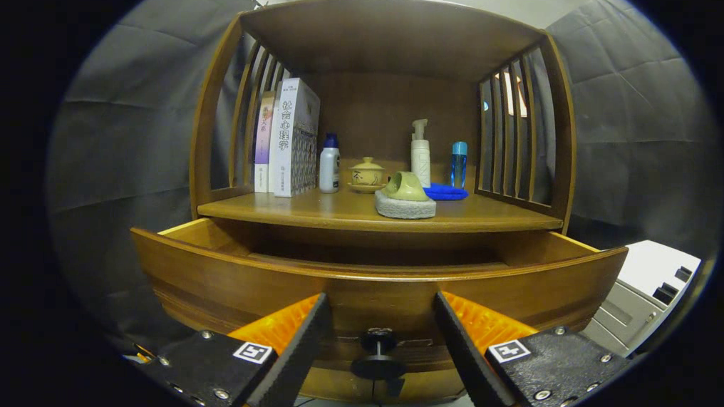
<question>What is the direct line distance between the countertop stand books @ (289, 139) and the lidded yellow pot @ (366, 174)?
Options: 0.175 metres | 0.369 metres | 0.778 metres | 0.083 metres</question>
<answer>0.175 metres</answer>
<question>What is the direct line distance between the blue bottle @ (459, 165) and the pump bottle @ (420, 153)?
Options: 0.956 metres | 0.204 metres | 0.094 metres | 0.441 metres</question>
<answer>0.094 metres</answer>
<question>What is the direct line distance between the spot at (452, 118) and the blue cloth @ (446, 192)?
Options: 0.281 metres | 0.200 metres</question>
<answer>0.281 metres</answer>
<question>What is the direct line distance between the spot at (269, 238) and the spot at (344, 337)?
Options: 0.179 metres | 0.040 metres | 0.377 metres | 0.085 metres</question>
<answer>0.377 metres</answer>
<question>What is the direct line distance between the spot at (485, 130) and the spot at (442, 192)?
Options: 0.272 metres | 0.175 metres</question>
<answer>0.272 metres</answer>
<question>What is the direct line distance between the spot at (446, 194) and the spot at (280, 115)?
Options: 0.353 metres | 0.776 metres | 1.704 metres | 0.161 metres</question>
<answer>0.353 metres</answer>
